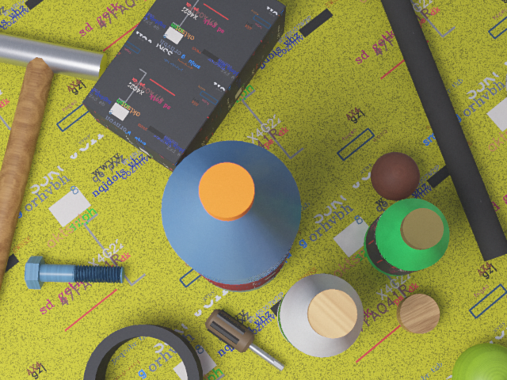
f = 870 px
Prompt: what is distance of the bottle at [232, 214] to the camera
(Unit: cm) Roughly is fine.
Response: 47

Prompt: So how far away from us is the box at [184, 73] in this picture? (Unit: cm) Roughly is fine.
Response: 73

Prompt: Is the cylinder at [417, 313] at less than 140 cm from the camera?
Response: yes

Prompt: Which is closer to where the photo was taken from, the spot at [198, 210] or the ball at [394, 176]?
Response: spot at [198, 210]

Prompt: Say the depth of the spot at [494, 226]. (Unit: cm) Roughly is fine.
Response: 75

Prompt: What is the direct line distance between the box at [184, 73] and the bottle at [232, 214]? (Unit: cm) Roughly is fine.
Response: 29

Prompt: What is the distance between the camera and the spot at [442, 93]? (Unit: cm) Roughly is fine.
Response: 77

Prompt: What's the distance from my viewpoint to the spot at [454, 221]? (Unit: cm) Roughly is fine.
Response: 78

